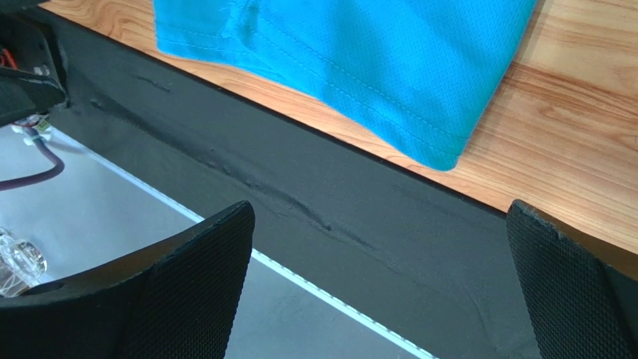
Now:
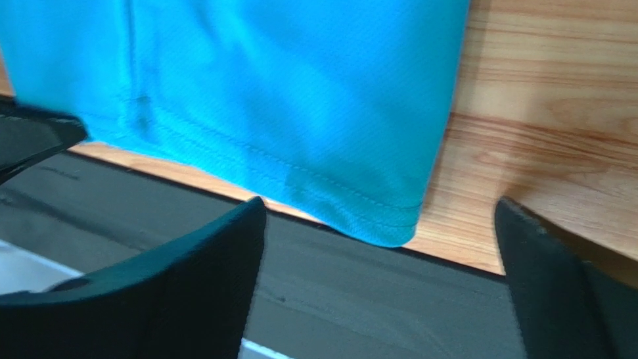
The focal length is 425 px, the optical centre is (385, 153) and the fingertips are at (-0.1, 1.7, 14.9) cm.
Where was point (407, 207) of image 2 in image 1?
[458, 135]
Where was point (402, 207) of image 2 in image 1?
[454, 135]
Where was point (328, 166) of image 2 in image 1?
[398, 91]
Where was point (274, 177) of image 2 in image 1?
[348, 93]
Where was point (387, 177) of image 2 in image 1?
[447, 106]
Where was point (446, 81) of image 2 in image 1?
[517, 30]
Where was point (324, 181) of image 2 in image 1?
[391, 103]
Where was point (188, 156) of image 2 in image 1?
[277, 63]
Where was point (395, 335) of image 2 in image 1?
[426, 275]
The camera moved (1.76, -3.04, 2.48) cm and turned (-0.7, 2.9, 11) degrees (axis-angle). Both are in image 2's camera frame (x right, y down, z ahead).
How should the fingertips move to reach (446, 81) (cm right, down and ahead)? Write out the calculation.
Match in image 1: (517, 30)
Lens distortion: small
With the camera's turn undone = (517, 30) rotated by (0.7, -2.9, -11) degrees = (468, 5)
Shift in y = 5 - 81 = -76 px
Pixels from centre = 5 - 153 = -148 px
Depth = (focal length × move down - pixels from centre × move ahead) / shift = (425 × (-3.04) - (-148) × 2.48) / (-76) = (-1292 - (-367.04)) / (-76) = -924.96 / (-76) = 12.2 cm
Right of the camera = (x - centre x) × depth / focal length = (446 - 385) × 12.2 / 425 = 1.8 cm
Down from the camera = (y - centre y) × depth / focal length = (81 - 153) × 12.2 / 425 = -2.1 cm
Offset = (right, down, depth) - fingertips = (1.8, -2.1, 12.2) - (-0.1, 1.7, 14.9) = (1.9, -3.8, -2.7) cm
Would closing now pinch that exact spot? no
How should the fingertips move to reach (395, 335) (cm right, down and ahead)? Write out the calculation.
Match in image 1: (426, 275)
Lens distortion: small
With the camera's turn undone = (426, 275) rotated by (0.7, -2.9, -11) degrees = (426, 261)
Shift in y = 261 - 335 = -74 px
Pixels from centre = 261 - 153 = 108 px
Depth = (focal length × move down - pixels from centre × move ahead) / shift = (425 × (-3.04) - 108 × 2.48) / (-74) = (-1292 - 267.84) / (-74) = -1559.84 / (-74) = 21.1 cm
Right of the camera = (x - centre x) × depth / focal length = (395 - 385) × 21.1 / 425 = 0.5 cm
Down from the camera = (y - centre y) × depth / focal length = (335 - 153) × 21.1 / 425 = 9.0 cm
Offset = (right, down, depth) - fingertips = (0.5, 9.0, 21.1) - (-0.1, 1.7, 14.9) = (0.6, 7.3, 6.2) cm
Would closing now pinch that exact spot? no
